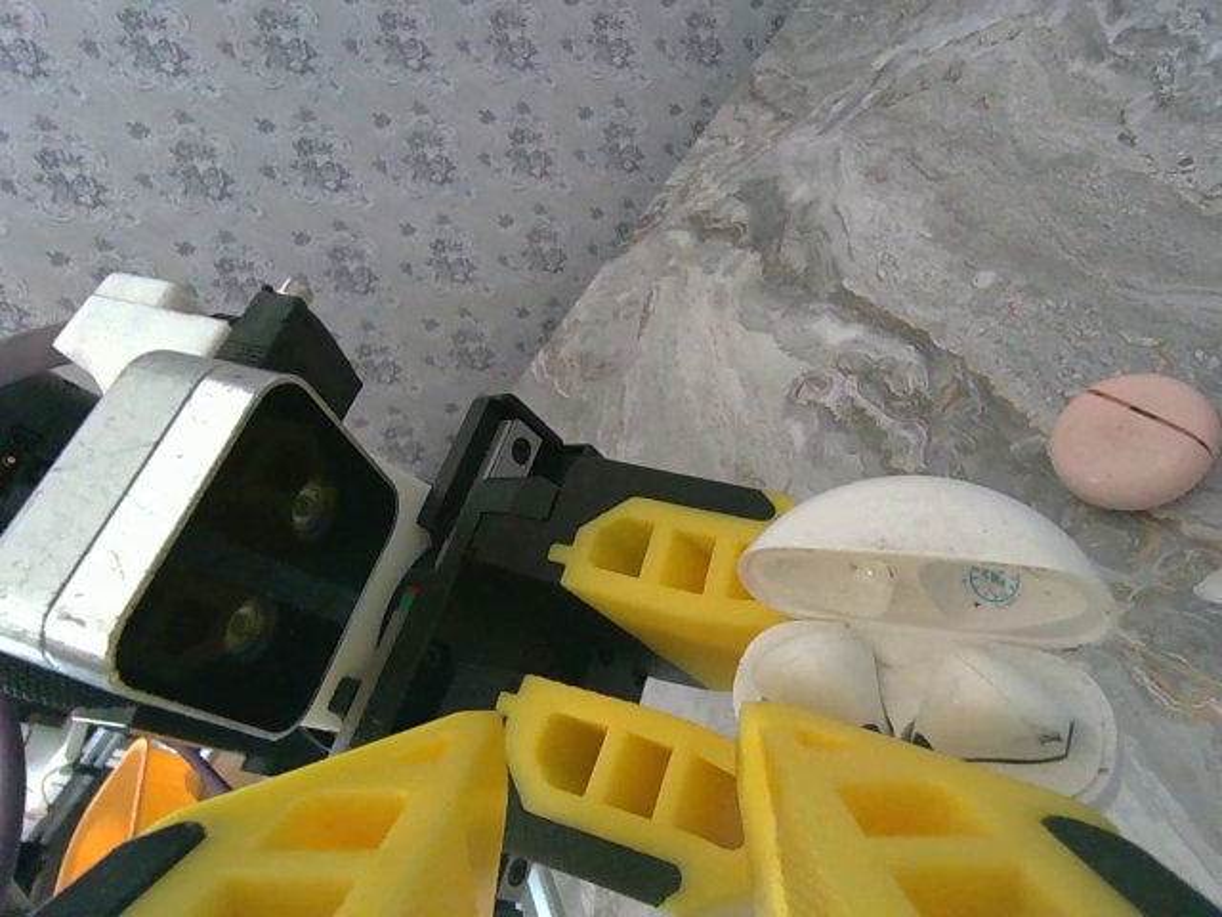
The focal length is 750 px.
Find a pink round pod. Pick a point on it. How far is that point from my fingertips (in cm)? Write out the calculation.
Where the fingertips would meet: pixel (622, 741), depth: about 9.3 cm
Pink round pod: pixel (1135, 440), depth: about 25.0 cm
Forward = object depth - fingertip depth = 25.0 - 9.3 = 15.7 cm
Right of the fingertips: about 17.6 cm
Down from the fingertips: about -4.2 cm
Total distance = sqrt(forward^2 + right^2 + down^2) = sqrt(15.7^2 + 17.6^2 + (-4.2)^2) = 24.0 cm
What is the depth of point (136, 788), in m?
0.767
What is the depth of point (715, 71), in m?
0.676
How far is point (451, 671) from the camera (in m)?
0.136
